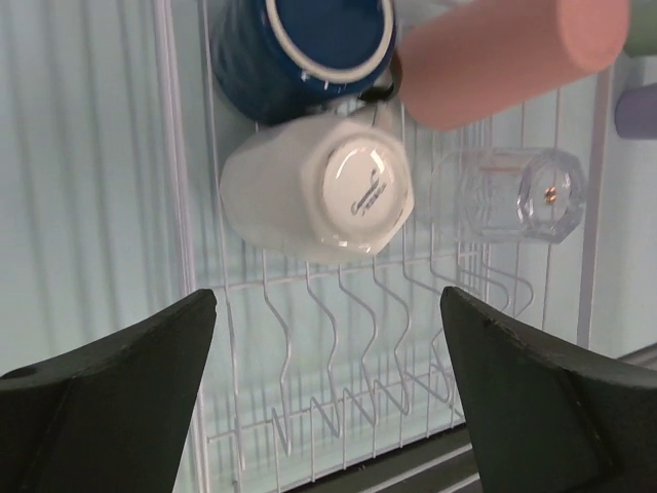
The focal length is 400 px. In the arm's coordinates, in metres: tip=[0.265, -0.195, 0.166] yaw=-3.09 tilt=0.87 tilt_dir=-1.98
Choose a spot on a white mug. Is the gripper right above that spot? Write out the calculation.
White mug: pixel (315, 189)
Where the gripper would land: (225, 249)
Offset right in the image ≈ 0.009 m
Offset up in the image ≈ 0.041 m
Image right, in the arm's axes = (cos(yaw), sin(yaw)) = (cos(-3.09), sin(-3.09)) = (-0.999, -0.052)
Image up, in the arm's axes = (-sin(yaw), cos(yaw)) = (0.052, -0.999)
Move = offset right * image right + offset up * image up = 0.009 * (-0.999, -0.052) + 0.041 * (0.052, -0.999) = (-0.007, -0.041) m
Goal = tip + move = (0.265, -0.195) + (-0.007, -0.041) = (0.258, -0.236) m
Distance to move = sqrt((-0.007)^2 + (-0.041)^2) = 0.042 m
Lined up (within 0.02 m)? 0.042 >= 0.02, so no
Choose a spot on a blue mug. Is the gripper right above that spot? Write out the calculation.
Blue mug: pixel (288, 57)
Where the gripper would land: (225, 249)
Offset right in the image ≈ 0.010 m
Offset up in the image ≈ 0.104 m
Image right, in the arm's axes = (cos(yaw), sin(yaw)) = (cos(-3.09), sin(-3.09)) = (-0.999, -0.052)
Image up, in the arm's axes = (-sin(yaw), cos(yaw)) = (0.052, -0.999)
Move = offset right * image right + offset up * image up = 0.010 * (-0.999, -0.052) + 0.104 * (0.052, -0.999) = (-0.005, -0.104) m
Goal = tip + move = (0.265, -0.195) + (-0.005, -0.104) = (0.260, -0.299) m
Distance to move = sqrt((-0.005)^2 + (-0.104)^2) = 0.104 m
Lined up (within 0.02 m)? 0.104 >= 0.02, so no
